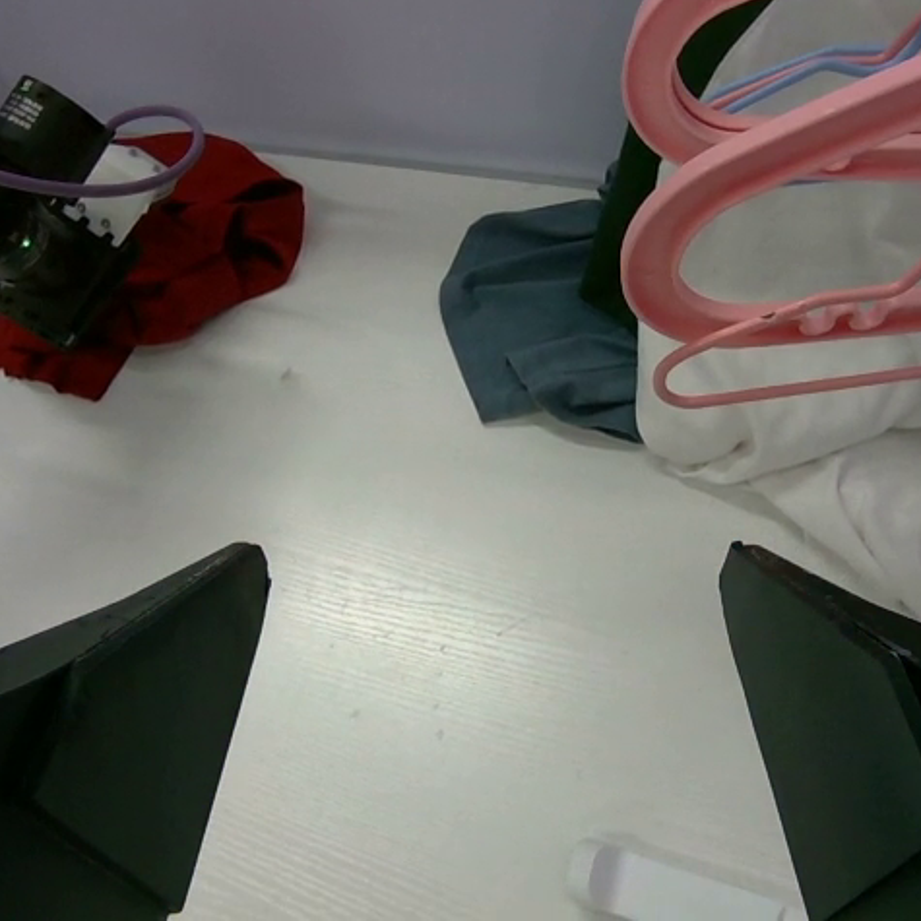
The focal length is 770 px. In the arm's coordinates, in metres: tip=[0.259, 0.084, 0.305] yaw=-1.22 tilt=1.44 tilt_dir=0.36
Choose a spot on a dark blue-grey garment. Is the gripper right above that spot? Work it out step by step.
Dark blue-grey garment: pixel (532, 348)
Where the gripper would land: (571, 810)
Error right in the image ≈ -0.010 m
Error up in the image ≈ 0.311 m
Image right, in the arm's axes = (cos(yaw), sin(yaw)) = (cos(-1.22), sin(-1.22)) = (0.344, -0.939)
Image up, in the arm's axes = (-sin(yaw), cos(yaw)) = (0.939, 0.344)
Move = error right × image right + error up × image up = -0.010 × (0.344, -0.939) + 0.311 × (0.939, 0.344) = (0.289, 0.116) m
New position = tip + move = (0.259, 0.084) + (0.289, 0.116) = (0.548, 0.200) m
Distance to move = √(0.289² + 0.116²) = 0.311 m
Lined up (within 0.02 m)? 0.311 ≥ 0.02, so no
